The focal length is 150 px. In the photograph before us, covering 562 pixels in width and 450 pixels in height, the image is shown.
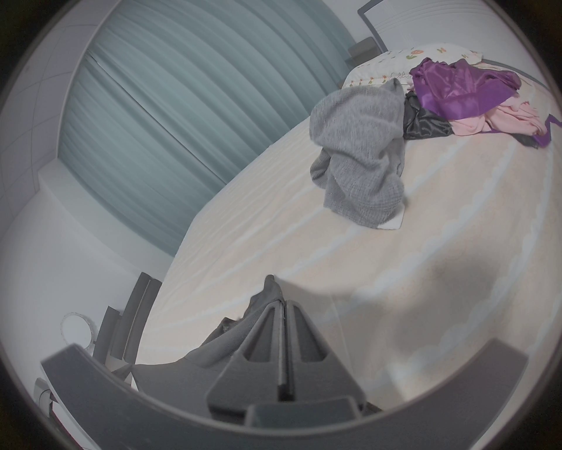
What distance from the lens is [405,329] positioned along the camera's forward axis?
87 mm

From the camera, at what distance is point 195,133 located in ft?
3.52

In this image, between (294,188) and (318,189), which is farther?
(294,188)

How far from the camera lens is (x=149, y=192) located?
1.35m

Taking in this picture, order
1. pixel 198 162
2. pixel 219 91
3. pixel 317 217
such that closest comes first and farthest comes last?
pixel 317 217
pixel 219 91
pixel 198 162

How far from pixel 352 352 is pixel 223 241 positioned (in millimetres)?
417

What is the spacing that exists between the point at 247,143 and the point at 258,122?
0.661 ft

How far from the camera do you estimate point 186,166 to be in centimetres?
124.0

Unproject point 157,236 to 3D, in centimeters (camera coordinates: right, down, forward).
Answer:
(-174.6, 15.6, 178.5)

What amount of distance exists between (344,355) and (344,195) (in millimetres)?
175

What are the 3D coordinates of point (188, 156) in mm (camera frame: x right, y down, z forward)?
(-851, -631, 1183)

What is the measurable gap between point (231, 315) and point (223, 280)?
0.321 feet

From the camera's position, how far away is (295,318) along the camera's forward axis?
0.07 meters

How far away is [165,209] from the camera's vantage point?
1.52 metres

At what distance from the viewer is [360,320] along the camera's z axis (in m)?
0.12

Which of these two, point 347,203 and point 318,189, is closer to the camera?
point 347,203

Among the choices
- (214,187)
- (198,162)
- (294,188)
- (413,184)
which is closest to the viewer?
(413,184)

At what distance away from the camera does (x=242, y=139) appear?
1.16 m

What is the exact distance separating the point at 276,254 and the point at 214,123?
130.9 cm

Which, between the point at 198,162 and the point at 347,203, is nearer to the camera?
the point at 347,203

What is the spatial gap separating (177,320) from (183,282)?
154mm

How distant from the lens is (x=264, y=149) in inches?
47.84

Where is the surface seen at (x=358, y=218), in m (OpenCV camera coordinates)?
(0.090, -0.008, 0.166)
